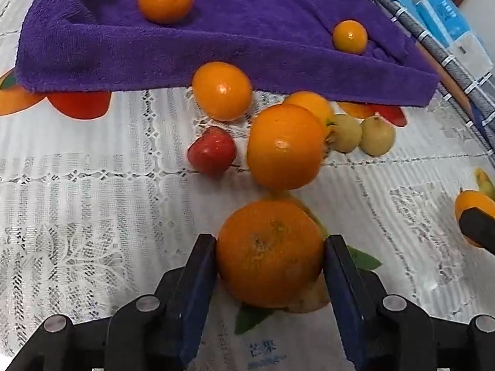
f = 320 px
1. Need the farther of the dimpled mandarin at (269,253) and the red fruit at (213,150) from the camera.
The red fruit
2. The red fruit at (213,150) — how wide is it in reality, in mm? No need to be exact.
21 mm
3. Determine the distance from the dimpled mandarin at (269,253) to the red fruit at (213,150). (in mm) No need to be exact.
60 mm
